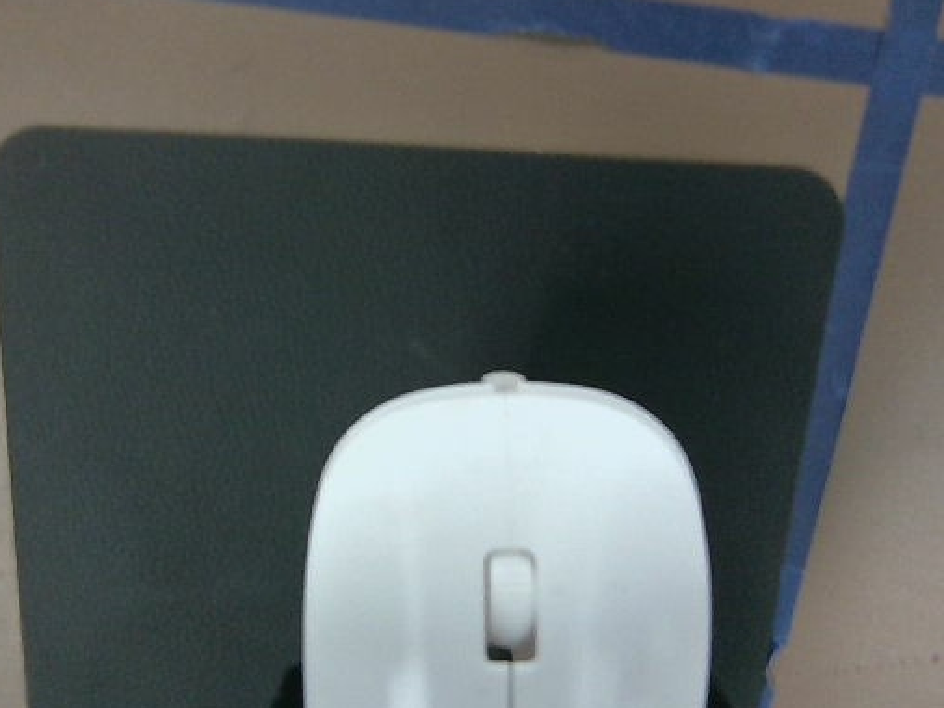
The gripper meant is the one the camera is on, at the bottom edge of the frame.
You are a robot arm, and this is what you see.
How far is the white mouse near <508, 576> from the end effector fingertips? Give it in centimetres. ~5.1 centimetres.
